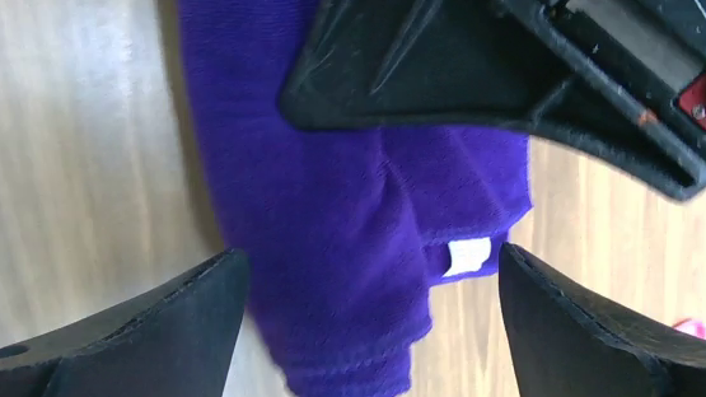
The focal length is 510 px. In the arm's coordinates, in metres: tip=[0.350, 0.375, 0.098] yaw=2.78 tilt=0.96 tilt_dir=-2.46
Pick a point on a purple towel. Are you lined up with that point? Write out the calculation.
Purple towel: at (345, 219)
Spot straight below the gripper: (344, 251)
Gap right in the image ≈ 0.001 m
Gap up in the image ≈ 0.011 m
Image right, in the arm's axes = (cos(yaw), sin(yaw)) = (cos(2.78), sin(2.78)) = (-0.935, 0.354)
Image up, in the arm's axes = (-sin(yaw), cos(yaw)) = (-0.354, -0.935)
Move = gap right × image right + gap up × image up = 0.001 × (-0.935, 0.354) + 0.011 × (-0.354, -0.935) = (-0.005, -0.010) m
Goal = tip + move = (0.350, 0.375) + (-0.005, -0.010) = (0.345, 0.365) m
Length of the move = √((-0.005)² + (-0.010)²) = 0.011 m
Lined up (within 0.02 m)? 0.011 < 0.02, so yes
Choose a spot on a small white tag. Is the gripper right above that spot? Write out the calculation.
Small white tag: at (470, 253)
Spot straight below the gripper: (344, 251)
Gap right in the image ≈ 0.090 m
Gap up in the image ≈ -0.017 m
Image right, in the arm's axes = (cos(yaw), sin(yaw)) = (cos(2.78), sin(2.78)) = (-0.935, 0.354)
Image up, in the arm's axes = (-sin(yaw), cos(yaw)) = (-0.354, -0.935)
Move = gap right × image right + gap up × image up = 0.090 × (-0.935, 0.354) + (-0.017) × (-0.354, -0.935) = (-0.078, 0.048) m
Goal = tip + move = (0.350, 0.375) + (-0.078, 0.048) = (0.272, 0.423) m
Length of the move = √((-0.078)² + 0.048²) = 0.092 m
Lined up (within 0.02 m)? 0.092 ≥ 0.02, so no
